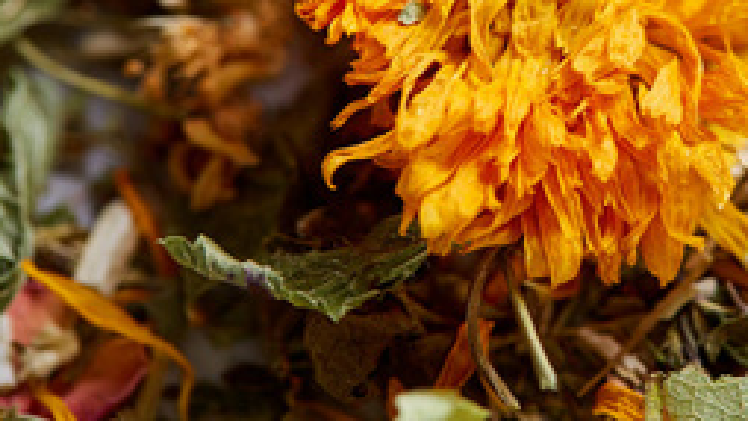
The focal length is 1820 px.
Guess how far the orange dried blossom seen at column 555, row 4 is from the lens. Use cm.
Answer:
Roughly 10 cm from the viewpoint.
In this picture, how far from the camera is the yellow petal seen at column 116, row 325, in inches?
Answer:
Estimated at 4 in.
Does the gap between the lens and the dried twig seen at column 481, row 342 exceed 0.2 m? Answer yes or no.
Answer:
no
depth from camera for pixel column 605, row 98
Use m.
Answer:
Maybe 0.09 m.
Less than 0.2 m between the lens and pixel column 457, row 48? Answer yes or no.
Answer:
yes
